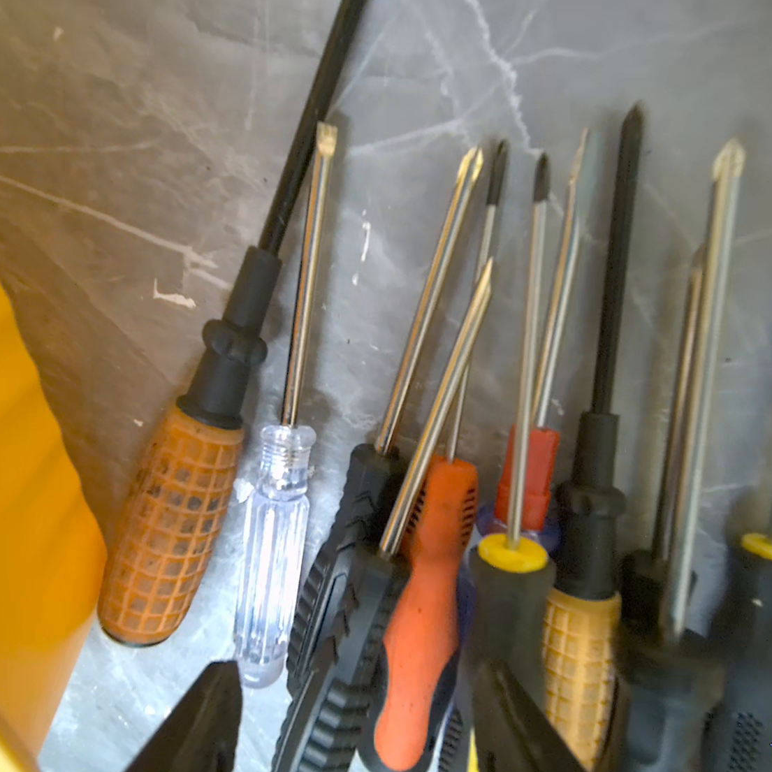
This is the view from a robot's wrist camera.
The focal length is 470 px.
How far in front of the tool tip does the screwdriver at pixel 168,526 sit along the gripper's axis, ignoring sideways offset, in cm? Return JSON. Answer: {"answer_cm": 3.4}
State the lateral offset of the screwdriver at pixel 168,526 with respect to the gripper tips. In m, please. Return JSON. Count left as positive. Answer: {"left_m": 0.046}
